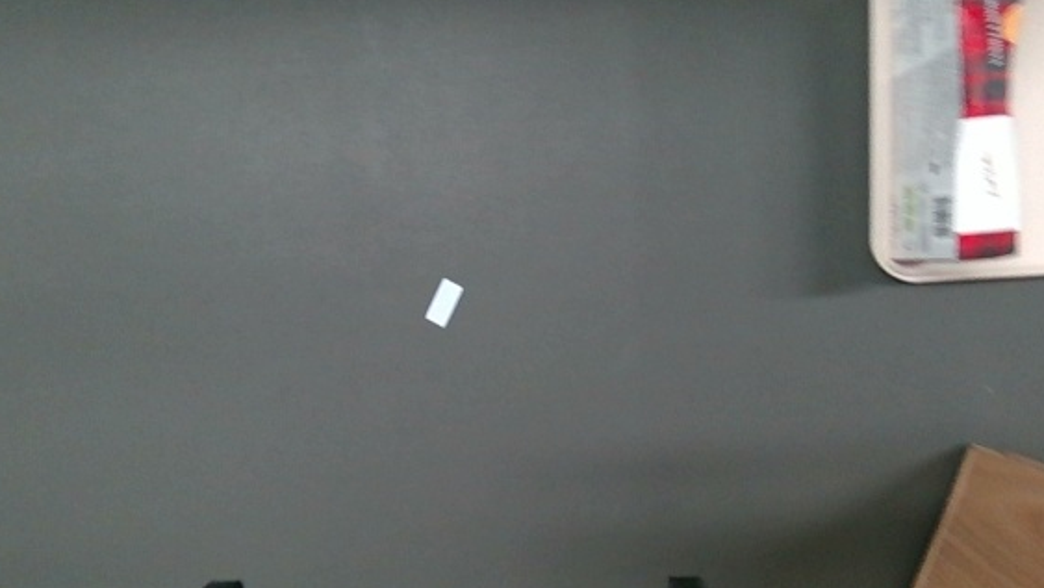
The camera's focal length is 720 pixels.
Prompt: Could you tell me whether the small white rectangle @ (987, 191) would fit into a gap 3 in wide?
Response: Yes.

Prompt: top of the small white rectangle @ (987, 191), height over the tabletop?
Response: 4.0 in.

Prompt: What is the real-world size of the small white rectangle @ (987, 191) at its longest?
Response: 2.9 in.

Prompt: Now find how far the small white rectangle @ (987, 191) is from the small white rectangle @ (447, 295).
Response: 15.4 in.

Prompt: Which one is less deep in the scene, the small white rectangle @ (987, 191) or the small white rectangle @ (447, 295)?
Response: The small white rectangle @ (987, 191).

